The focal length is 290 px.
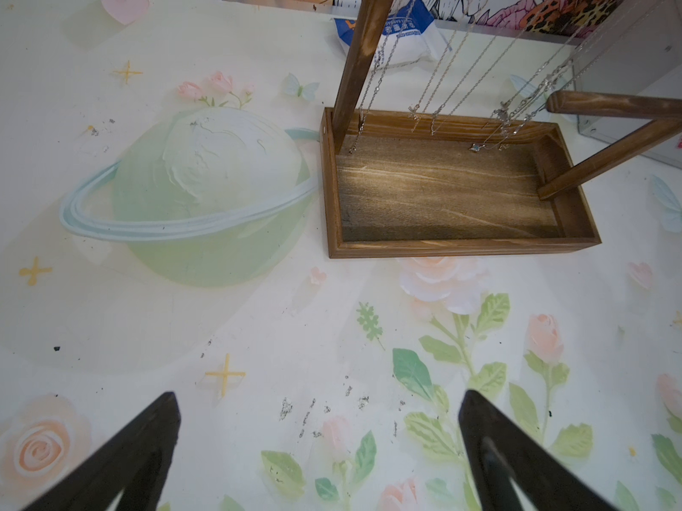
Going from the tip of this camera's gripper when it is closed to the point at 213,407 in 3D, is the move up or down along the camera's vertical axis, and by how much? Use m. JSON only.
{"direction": "down", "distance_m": 0.073}

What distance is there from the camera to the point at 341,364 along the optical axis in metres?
0.273

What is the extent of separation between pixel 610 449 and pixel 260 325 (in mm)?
370

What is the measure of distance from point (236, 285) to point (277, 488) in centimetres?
16.2

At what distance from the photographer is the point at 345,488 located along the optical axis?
24.7 centimetres

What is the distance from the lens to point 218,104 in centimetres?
31.8

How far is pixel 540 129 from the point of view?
0.376 m

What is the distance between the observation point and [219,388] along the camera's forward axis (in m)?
0.244

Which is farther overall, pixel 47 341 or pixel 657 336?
pixel 657 336

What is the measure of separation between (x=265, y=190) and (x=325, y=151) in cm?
7.5

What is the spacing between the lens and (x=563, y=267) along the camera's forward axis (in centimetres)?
36.4

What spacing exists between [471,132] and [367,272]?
21.6 centimetres

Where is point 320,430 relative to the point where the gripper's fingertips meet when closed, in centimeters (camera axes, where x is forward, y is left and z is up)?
(15.8, 1.3, -9.5)

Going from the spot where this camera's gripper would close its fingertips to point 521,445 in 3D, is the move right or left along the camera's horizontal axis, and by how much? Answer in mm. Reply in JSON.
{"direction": "right", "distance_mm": 52}

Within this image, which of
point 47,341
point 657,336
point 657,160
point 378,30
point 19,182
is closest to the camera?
point 378,30

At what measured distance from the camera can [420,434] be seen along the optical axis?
0.896 feet

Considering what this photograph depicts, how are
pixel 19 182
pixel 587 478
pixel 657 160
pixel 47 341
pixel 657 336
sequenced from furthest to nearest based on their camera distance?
pixel 657 160, pixel 657 336, pixel 587 478, pixel 19 182, pixel 47 341

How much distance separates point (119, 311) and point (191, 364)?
7.7 cm

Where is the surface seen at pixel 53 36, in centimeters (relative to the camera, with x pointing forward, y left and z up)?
(29.4, 32.3, 23.0)

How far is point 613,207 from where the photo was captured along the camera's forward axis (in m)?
0.413

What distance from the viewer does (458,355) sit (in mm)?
302

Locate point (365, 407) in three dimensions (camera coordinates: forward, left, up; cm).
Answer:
(26.8, -2.1, -13.0)

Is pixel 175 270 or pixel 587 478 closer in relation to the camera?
pixel 175 270

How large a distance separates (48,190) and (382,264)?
13.11 inches

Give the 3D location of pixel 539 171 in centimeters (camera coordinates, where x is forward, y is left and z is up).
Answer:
(39.5, -26.1, 10.5)

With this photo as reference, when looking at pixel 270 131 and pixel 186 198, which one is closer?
pixel 186 198

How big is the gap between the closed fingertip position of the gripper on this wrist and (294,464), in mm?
190
